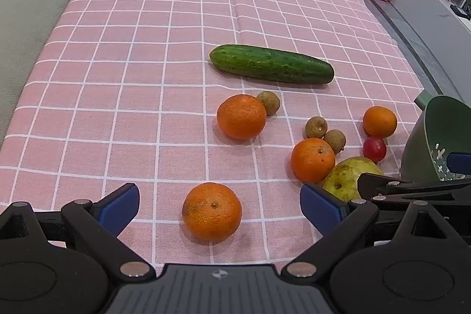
1. What's the distance from my viewpoint to the pink checked tablecloth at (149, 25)? Write numbers in words.
thirty-eight centimetres
2. How wide do my fingers need to spread to hold the orange? Write numbers in words.
five centimetres
3. From the orange at (212, 211), how far is the pink checked tablecloth? Write numbers in words.
twenty-nine centimetres
